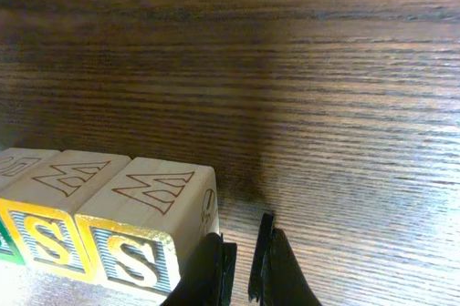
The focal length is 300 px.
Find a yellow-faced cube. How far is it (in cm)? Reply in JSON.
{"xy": [38, 202], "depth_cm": 8.3}
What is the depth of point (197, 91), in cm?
8.5
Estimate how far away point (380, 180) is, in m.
0.081
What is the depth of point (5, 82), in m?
0.107
